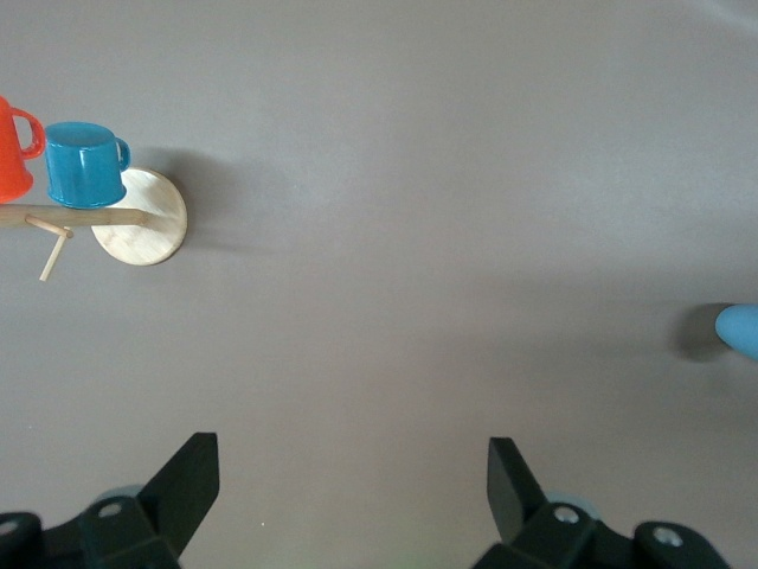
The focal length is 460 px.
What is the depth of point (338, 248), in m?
0.62
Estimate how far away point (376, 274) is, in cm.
62.6
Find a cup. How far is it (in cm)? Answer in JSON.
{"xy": [739, 330], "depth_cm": 56.5}
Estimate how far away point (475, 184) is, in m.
0.60
